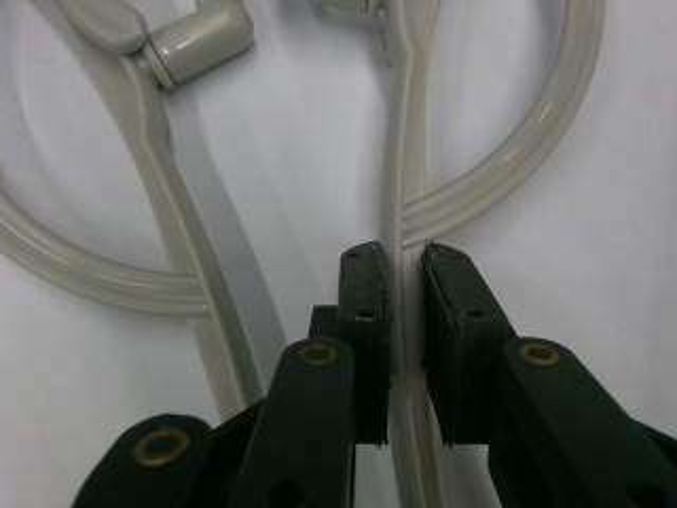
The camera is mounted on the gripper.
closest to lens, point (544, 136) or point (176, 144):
Point (544, 136)
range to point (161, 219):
9.5 centimetres
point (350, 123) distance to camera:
11.8 centimetres
